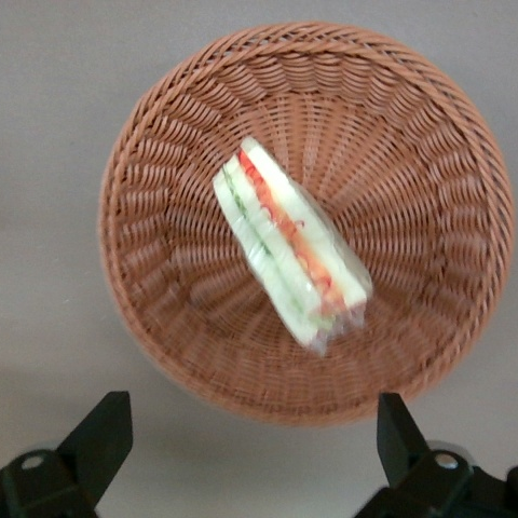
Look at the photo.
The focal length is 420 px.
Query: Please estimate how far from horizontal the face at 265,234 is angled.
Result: Roughly 42°.
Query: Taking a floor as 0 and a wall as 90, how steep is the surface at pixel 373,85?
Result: Roughly 65°.
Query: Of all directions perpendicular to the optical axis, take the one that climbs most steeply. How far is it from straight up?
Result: Roughly 73°.
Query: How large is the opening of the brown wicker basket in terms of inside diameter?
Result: Roughly 27.3 cm.
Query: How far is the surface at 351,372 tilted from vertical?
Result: Roughly 36°.
